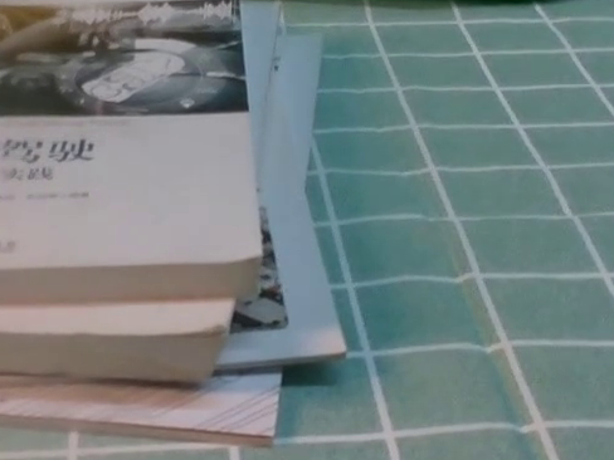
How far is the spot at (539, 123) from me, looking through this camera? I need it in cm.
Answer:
Its depth is about 47.0 centimetres.
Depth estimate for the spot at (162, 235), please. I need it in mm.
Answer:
325 millimetres, roughly.
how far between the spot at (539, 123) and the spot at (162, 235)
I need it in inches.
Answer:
My estimate is 8.0 inches.
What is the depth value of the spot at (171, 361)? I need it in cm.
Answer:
I'd estimate 31.5 centimetres.
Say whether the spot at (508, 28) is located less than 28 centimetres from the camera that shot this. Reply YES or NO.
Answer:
NO.
